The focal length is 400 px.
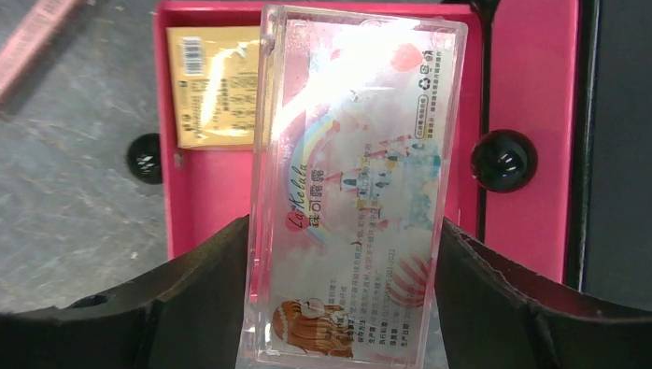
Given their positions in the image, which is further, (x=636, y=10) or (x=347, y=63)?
(x=636, y=10)

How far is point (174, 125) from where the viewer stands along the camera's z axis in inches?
9.02

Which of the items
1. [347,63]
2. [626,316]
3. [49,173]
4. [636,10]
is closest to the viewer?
[626,316]

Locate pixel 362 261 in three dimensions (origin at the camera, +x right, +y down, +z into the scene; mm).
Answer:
(12, 24, 126)

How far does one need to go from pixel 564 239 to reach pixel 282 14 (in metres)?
0.150

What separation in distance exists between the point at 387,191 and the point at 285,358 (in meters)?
0.064

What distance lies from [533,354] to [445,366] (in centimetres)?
36.4

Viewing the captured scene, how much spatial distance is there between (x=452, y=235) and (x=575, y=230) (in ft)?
0.286

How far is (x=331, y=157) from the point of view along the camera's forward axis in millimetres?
122

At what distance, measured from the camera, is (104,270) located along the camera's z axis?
0.908ft

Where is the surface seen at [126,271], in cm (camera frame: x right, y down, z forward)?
(-13.5, 5.9, 28.1)

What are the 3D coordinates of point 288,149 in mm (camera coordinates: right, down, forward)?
(-11, -11, 123)

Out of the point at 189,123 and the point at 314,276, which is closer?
the point at 314,276

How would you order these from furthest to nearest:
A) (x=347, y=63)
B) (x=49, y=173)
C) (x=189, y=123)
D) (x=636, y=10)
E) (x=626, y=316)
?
(x=49, y=173), (x=189, y=123), (x=636, y=10), (x=347, y=63), (x=626, y=316)

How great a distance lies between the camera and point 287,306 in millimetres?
130

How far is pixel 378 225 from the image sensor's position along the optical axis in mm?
125

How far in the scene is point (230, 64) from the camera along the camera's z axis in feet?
0.727

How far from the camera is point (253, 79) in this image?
0.224 m

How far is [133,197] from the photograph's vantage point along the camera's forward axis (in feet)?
0.908

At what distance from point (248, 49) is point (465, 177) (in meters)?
0.152

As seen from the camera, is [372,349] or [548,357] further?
[372,349]

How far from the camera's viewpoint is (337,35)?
0.119 meters

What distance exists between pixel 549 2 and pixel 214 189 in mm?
210
